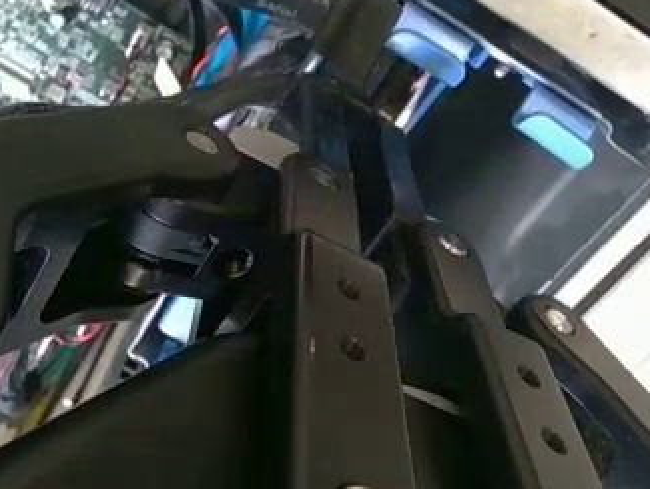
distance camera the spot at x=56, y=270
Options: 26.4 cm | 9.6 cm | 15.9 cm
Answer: 9.6 cm
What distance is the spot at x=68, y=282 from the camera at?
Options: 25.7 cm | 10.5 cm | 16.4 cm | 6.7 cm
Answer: 10.5 cm
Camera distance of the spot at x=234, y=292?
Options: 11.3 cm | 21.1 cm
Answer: 11.3 cm
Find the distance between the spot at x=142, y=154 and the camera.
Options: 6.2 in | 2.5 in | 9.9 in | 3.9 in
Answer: 3.9 in
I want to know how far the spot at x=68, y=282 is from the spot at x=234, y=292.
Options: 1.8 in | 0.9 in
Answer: 0.9 in
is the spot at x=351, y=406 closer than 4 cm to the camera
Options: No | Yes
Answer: No
